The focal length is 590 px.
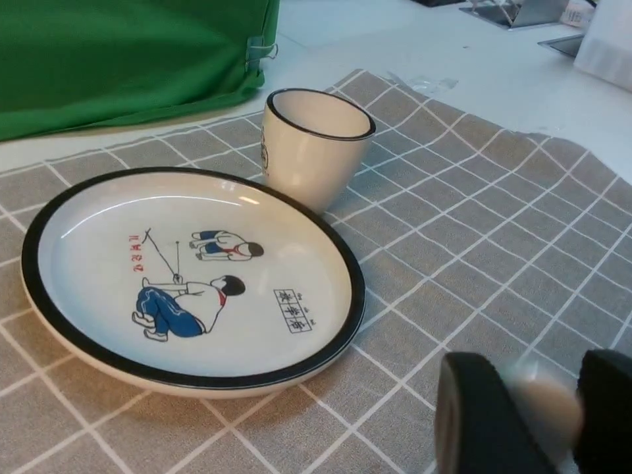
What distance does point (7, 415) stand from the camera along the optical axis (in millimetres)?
248

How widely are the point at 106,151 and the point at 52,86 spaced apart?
0.187ft

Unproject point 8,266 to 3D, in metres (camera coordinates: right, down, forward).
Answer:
(-0.165, 0.016, 0.315)

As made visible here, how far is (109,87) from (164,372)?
0.28 m

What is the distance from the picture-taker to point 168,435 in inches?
10.38

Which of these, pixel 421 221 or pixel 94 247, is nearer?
pixel 94 247

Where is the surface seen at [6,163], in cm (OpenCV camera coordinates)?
(-20.5, -4.9, 39.0)

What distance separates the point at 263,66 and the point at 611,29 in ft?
2.20

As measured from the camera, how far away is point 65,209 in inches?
13.24

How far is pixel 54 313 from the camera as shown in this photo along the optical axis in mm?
271

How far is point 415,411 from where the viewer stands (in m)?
0.32

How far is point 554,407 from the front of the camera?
0.381 ft

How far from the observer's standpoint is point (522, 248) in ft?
1.61

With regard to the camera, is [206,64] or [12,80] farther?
[206,64]

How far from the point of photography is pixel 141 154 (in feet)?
1.47

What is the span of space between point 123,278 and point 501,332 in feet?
0.79

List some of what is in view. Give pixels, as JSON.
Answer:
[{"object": "spoon", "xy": [550, 395]}]

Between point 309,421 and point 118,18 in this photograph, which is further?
point 118,18
